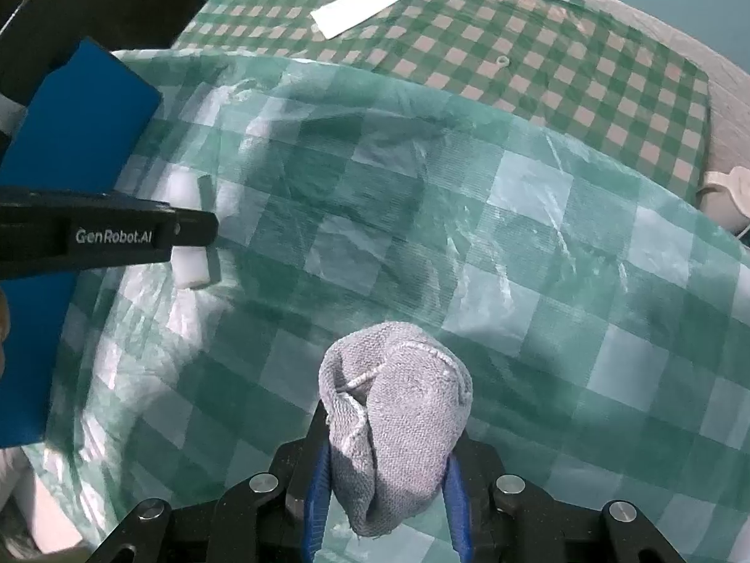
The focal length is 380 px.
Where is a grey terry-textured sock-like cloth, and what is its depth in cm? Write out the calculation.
Location: (396, 392)
Edge pixels: (330, 436), (467, 416)
Apparent size = sqrt((467 - 330)^2 + (436 - 416)^2) = 138 px
True size ≈ 3.9 cm
Depth = focal length * true size / apparent size = 380 * 3.9 / 138 = 10.7 cm
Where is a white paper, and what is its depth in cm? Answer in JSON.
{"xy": [338, 16], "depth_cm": 57.8}
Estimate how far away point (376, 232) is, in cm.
17.0
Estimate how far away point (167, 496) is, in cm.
18.2
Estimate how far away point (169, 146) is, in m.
0.204
